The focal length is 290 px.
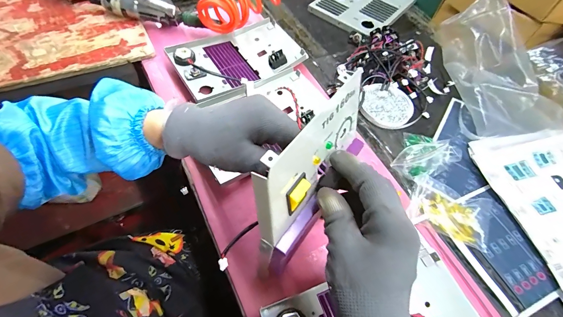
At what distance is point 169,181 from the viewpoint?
3.462 ft

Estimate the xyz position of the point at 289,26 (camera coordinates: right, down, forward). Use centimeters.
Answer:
(1.9, -30.7, 67.5)

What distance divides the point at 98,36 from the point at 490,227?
2.539 ft

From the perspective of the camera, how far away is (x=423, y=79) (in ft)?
1.919

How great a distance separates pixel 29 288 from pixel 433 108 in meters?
0.638

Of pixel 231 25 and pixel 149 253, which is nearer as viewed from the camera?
pixel 149 253

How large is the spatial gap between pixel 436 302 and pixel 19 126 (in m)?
0.484

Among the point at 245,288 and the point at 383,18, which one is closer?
the point at 245,288

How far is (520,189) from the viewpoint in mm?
469

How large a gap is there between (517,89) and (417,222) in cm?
31.9

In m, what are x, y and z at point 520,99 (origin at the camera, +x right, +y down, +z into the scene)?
(0.426, -0.105, 0.516)

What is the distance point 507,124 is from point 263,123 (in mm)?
516

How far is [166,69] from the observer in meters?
0.571

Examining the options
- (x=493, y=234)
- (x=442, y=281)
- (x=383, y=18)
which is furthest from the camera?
(x=383, y=18)

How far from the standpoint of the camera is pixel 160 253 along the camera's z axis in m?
0.493

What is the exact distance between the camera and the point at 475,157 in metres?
0.492

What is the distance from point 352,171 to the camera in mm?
234

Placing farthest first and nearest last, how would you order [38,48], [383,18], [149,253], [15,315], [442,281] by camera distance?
1. [383,18]
2. [38,48]
3. [149,253]
4. [442,281]
5. [15,315]

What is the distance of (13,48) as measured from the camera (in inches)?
21.46

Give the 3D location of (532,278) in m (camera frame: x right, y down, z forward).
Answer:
(0.342, 0.164, 0.393)

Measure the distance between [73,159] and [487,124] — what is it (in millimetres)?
635

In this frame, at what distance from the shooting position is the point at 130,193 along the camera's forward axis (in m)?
0.932

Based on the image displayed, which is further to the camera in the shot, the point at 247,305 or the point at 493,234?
the point at 493,234
